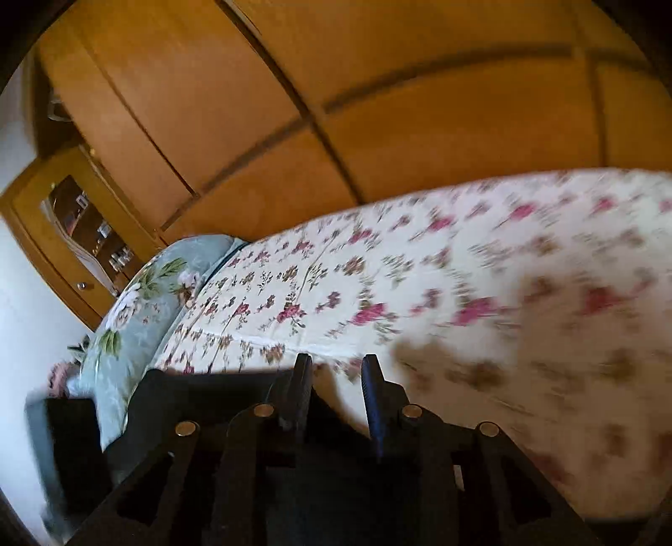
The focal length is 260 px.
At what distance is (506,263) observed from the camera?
0.575 feet

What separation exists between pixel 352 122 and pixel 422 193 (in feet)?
0.452

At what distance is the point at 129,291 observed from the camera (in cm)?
49.1

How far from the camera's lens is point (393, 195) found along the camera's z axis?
0.367 m

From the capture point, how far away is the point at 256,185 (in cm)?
45.3

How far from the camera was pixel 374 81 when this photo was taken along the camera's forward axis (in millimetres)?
239

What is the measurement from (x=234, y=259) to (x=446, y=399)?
471mm

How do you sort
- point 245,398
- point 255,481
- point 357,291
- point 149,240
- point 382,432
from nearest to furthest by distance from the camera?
point 255,481
point 382,432
point 245,398
point 357,291
point 149,240

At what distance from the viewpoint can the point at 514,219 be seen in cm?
19.6

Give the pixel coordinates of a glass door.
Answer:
(72, 235)

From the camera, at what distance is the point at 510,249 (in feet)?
0.590

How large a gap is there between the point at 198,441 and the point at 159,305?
51.7cm

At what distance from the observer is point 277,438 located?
72mm

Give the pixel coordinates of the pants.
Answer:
(202, 399)

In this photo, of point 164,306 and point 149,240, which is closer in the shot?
point 164,306

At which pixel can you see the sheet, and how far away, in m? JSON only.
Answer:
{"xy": [462, 273], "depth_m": 0.195}

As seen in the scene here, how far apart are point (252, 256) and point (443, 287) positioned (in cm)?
35.1

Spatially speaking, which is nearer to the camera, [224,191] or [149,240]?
[224,191]

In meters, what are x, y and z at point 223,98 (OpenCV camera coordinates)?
(-0.183, -0.318, 0.310)

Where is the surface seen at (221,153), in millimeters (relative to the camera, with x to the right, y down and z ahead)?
(-216, -264, 409)

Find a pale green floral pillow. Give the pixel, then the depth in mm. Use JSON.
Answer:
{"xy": [139, 303], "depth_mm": 459}
